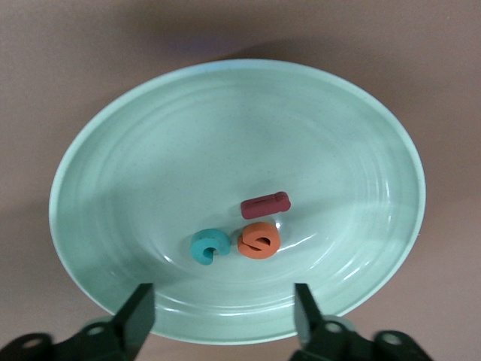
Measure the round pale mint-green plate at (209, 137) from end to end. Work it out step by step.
Actual size ≈ 18.6 cm
Opposite edges: (50, 201), (424, 201)
Size in pixels = 424 − 50 = 374 px
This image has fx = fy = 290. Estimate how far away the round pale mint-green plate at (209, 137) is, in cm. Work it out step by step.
Depth = focal length × actual size ÷ size in pixels = 290 × 18.6 ÷ 374 = 14.4 cm
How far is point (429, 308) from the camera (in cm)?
25.5
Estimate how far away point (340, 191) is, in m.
0.165
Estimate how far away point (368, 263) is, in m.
0.187
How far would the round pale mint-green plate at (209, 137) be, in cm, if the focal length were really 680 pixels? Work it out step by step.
Depth = focal length × actual size ÷ size in pixels = 680 × 18.6 ÷ 374 = 33.8 cm
